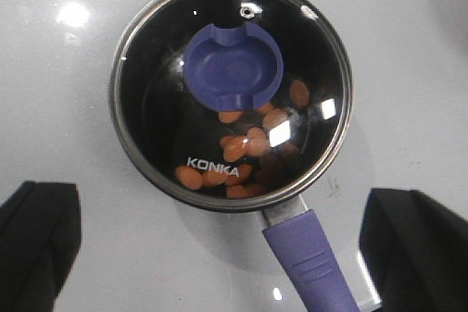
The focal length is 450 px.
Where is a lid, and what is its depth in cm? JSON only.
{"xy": [232, 91], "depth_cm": 27.4}
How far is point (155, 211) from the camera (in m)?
0.39
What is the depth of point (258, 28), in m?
0.28
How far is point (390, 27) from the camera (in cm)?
42.5
